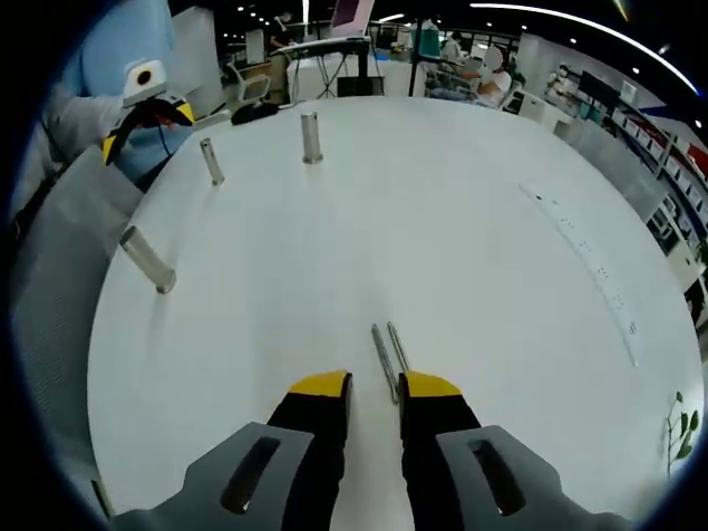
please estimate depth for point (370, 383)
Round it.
About 13 centimetres from the camera.
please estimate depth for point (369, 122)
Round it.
About 37 centimetres from the camera.
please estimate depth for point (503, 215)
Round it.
About 22 centimetres from the camera.
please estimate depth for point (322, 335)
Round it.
About 14 centimetres from the camera.
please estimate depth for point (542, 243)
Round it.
About 19 centimetres from the camera.
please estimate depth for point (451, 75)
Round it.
About 171 centimetres from the camera.
